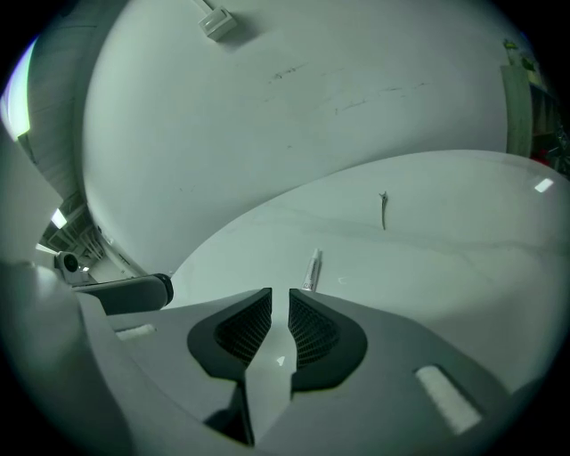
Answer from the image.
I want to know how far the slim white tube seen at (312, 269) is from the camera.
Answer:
Approximately 16.8 centimetres.
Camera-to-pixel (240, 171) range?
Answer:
Approximately 42.2 centimetres.
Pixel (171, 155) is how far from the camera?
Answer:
Approximately 40.7 centimetres.
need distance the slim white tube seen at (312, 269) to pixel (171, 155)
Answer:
Approximately 63.4 centimetres.
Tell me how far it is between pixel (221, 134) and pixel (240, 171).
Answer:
Approximately 13.6 centimetres.
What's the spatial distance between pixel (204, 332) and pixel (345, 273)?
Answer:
Approximately 14.8 centimetres.
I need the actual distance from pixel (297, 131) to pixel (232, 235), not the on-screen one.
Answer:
Approximately 35.0 centimetres.
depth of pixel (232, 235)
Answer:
Approximately 38.8 centimetres.
